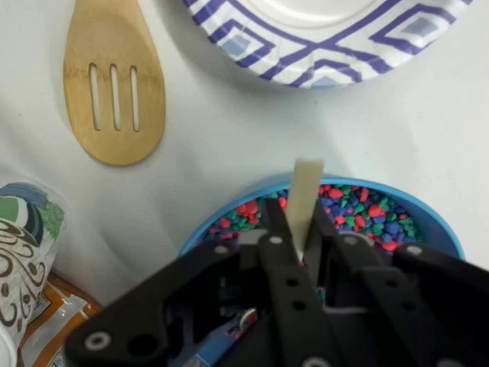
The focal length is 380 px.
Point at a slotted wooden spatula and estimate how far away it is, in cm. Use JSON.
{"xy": [114, 49], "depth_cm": 21.8}
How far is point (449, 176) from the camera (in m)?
0.259
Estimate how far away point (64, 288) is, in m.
0.299
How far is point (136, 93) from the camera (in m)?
0.233
